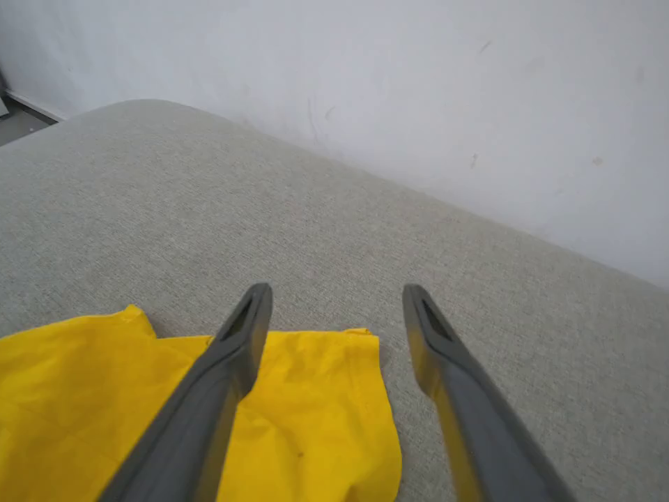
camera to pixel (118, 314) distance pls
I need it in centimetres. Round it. roughly 22 centimetres
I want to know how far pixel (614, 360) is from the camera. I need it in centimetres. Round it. roughly 23 centimetres
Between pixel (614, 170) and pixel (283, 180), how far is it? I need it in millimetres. roughly 354 millimetres
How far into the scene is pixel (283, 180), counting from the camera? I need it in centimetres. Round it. roughly 36 centimetres
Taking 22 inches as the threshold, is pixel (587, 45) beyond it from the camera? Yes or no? no
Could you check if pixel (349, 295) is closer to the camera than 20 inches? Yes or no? yes
